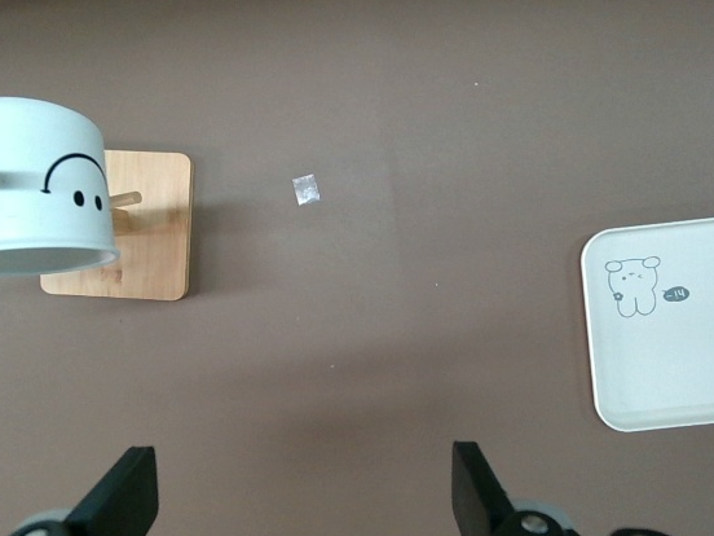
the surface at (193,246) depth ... 54 cm
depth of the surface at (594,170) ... 55 cm
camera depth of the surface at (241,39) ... 54 cm
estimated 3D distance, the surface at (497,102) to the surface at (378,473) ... 42 cm
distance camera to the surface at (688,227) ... 55 cm
